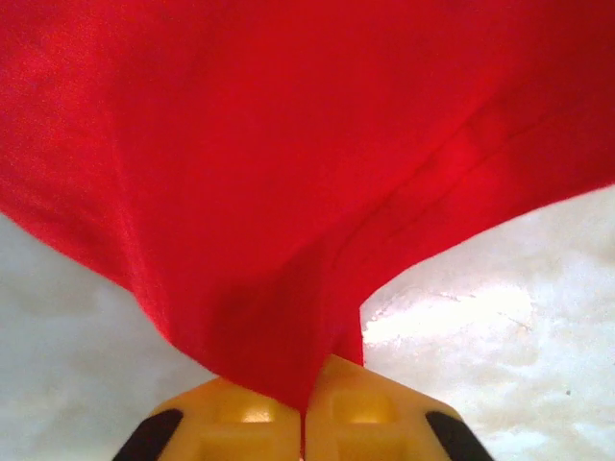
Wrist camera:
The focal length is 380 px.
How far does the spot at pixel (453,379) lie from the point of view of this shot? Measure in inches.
4.2 in

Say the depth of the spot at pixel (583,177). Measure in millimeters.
98 mm

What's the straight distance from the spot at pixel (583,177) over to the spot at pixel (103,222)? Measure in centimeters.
12.3 cm

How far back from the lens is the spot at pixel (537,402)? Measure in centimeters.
11.1 cm

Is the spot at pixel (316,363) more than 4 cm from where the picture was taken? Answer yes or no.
yes

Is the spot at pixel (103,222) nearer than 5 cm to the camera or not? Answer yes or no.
no

